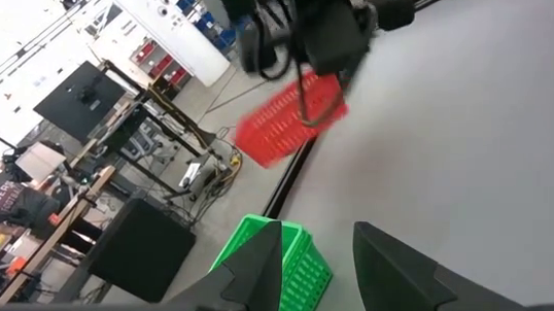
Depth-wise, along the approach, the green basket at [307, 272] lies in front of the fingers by 17.5 cm.
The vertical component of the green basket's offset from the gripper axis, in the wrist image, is 14.1 cm down.
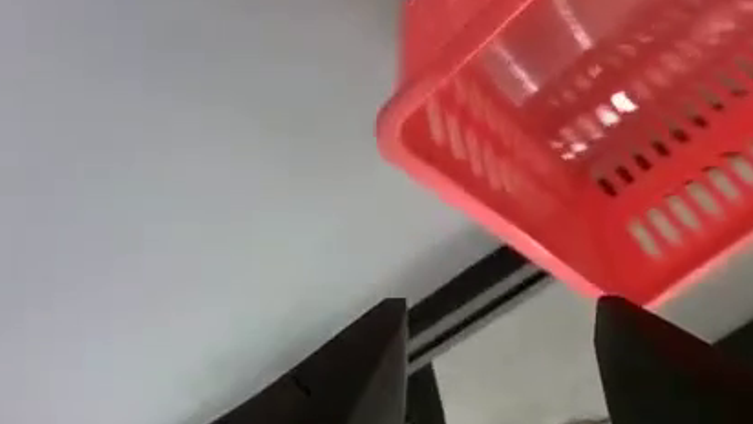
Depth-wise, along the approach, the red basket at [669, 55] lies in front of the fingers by 10.8 cm.
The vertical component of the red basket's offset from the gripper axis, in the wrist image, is 4.0 cm up.
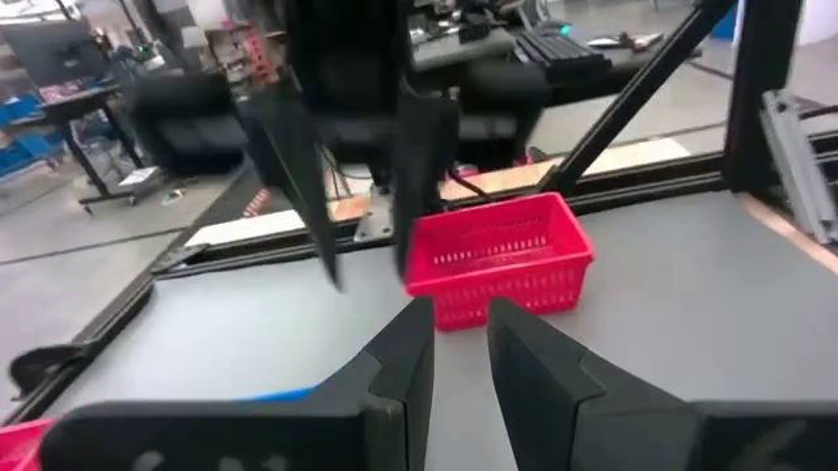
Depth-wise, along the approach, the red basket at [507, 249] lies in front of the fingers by 31.7 cm.
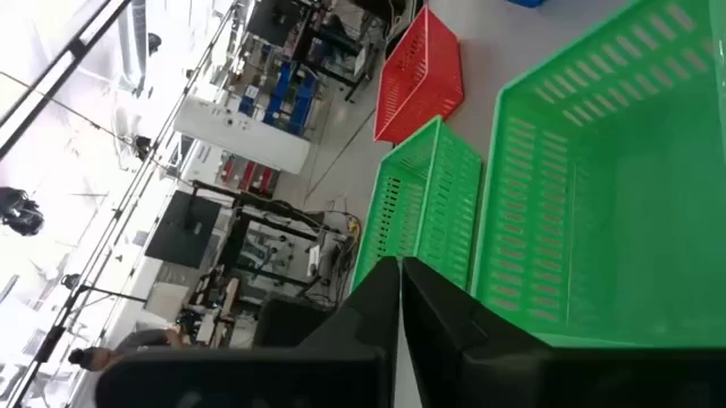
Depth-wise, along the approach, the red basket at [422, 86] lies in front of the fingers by 33.9 cm.
